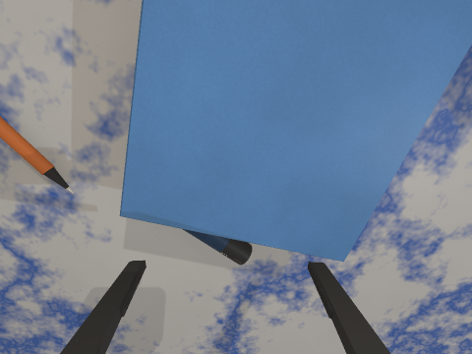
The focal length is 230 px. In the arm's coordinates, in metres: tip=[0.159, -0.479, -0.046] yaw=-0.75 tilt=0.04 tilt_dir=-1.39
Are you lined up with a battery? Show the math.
Battery: at (226, 246)
Where the gripper would land: (225, 219)
Gap right in the picture: about 0.000 m
Gap up in the picture: about -0.008 m
Picture right, in the arm's axes = (cos(yaw), sin(yaw)) = (cos(-0.75), sin(-0.75)) = (0.732, -0.682)
Picture up, in the arm's axes = (-sin(yaw), cos(yaw)) = (0.682, 0.732)
Move = gap right * picture right + gap up * picture up = 0.000 * (0.732, -0.682) + (-0.008) * (0.682, 0.732) = (-0.005, -0.006) m
Goal = tip + move = (0.159, -0.479) + (-0.005, -0.006) = (0.154, -0.485) m
Distance to move = sqrt((-0.005)^2 + (-0.006)^2) = 0.008 m
Lined up (within 0.02 m)? 0.008 < 0.02, so yes
